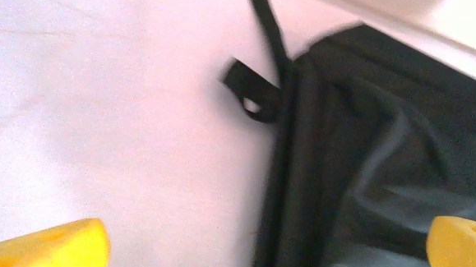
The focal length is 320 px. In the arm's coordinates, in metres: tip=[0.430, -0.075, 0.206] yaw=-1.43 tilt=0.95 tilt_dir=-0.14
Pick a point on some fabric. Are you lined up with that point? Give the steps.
Fabric: at (394, 141)
Where the gripper would land if it went straight down: (180, 250)
Offset right in the image ~ 0.140 m
Offset up in the image ~ 0.076 m
Image right, in the arm's axes = (cos(yaw), sin(yaw)) = (cos(-1.43), sin(-1.43)) = (0.140, -0.990)
Image up, in the arm's axes = (-sin(yaw), cos(yaw)) = (0.990, 0.140)
Move = offset right * image right + offset up * image up = 0.140 * (0.140, -0.990) + 0.076 * (0.990, 0.140) = (0.095, -0.128) m
Goal = tip + move = (0.430, -0.075) + (0.095, -0.128) = (0.525, -0.203) m
Distance to move = sqrt(0.095**2 + (-0.128)**2) = 0.159 m
Lined up (within 0.02 m)? 0.159 >= 0.02, so no
